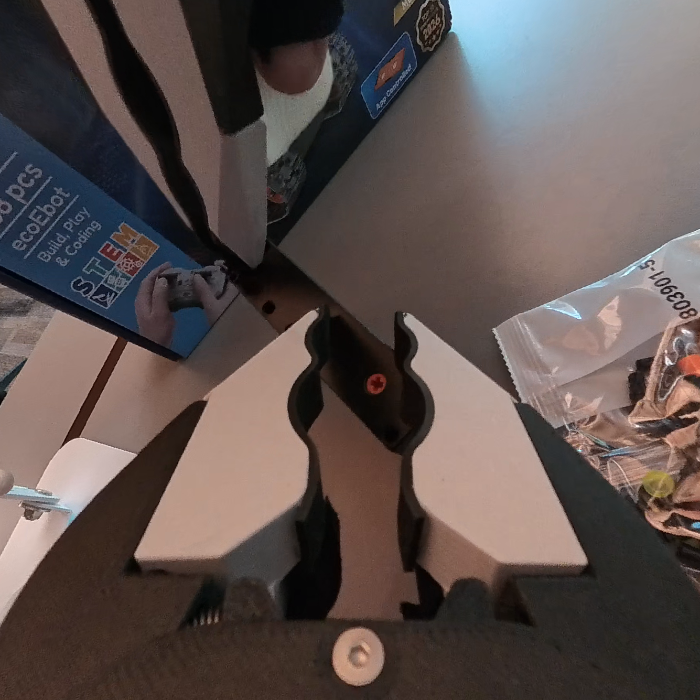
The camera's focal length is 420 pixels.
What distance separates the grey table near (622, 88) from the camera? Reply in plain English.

Its depth is about 8.5 inches.

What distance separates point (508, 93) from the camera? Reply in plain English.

Its depth is about 10.1 inches.

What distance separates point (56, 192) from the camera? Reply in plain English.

Its depth is about 8.3 inches.

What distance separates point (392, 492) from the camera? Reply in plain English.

Its depth is about 7.1 inches.

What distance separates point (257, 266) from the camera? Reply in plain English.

Its depth is about 6.9 inches.

